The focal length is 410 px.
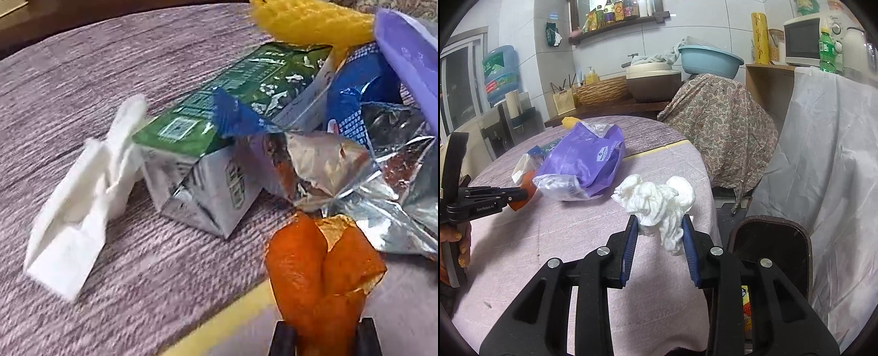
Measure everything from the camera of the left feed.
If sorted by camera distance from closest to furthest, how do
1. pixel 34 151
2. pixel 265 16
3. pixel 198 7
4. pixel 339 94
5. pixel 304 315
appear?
pixel 304 315
pixel 339 94
pixel 265 16
pixel 34 151
pixel 198 7

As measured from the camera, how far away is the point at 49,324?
0.525ft

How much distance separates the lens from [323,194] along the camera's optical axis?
16.3 centimetres

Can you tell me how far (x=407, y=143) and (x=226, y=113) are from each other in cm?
7.8

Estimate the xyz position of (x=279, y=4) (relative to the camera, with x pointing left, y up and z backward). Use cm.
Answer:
(-2.9, 9.7, -21.1)

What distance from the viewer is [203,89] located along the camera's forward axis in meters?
0.194

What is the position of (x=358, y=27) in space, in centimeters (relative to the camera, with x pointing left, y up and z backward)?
(-6.7, 7.9, -19.3)

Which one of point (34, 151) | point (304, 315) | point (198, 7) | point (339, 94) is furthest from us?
point (198, 7)

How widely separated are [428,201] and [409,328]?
53mm

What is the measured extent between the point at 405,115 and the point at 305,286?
0.320 ft

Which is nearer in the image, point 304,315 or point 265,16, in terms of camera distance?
point 304,315

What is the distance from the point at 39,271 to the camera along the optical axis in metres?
0.167

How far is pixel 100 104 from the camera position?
29.8cm

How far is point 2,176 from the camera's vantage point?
0.813 feet

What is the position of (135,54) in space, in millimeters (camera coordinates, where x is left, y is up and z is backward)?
(82, 115, -367)

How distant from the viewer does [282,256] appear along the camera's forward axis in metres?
0.128

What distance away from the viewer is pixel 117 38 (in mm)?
415

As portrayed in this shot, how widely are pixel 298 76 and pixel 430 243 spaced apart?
10.5cm

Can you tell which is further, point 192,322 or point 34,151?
point 34,151

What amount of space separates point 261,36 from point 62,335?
1.003 ft

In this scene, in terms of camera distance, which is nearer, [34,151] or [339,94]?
[339,94]

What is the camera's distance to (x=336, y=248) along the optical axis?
12.8 centimetres

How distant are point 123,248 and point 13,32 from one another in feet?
2.342
